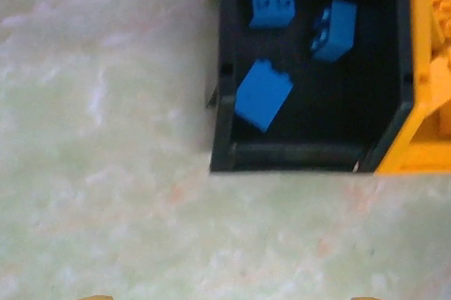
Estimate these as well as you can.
### I'm about to grab the blue lego @ (263, 90). How wide is it?
3.1 cm

### would the blue brick @ (335, 26) be more than 5 cm across
Reply YES or NO.
NO

### I'm curious how long the blue brick @ (335, 26) is.
4.4 cm

### the depth at the blue brick @ (335, 26)?
26.8 cm

### The blue lego @ (263, 90) — depth?
25.7 cm

